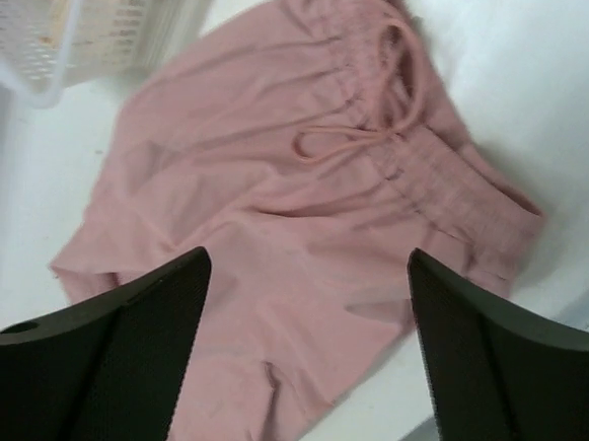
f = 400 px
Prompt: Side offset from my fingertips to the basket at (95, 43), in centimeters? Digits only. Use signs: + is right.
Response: -20.3

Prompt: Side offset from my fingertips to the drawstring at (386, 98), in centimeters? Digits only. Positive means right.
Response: 5.2

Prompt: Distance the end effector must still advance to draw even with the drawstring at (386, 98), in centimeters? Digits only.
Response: 17.6

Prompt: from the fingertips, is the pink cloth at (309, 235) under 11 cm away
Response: No

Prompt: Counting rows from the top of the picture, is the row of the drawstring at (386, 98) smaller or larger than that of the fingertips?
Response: Smaller

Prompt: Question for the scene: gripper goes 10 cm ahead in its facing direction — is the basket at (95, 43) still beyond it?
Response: Yes

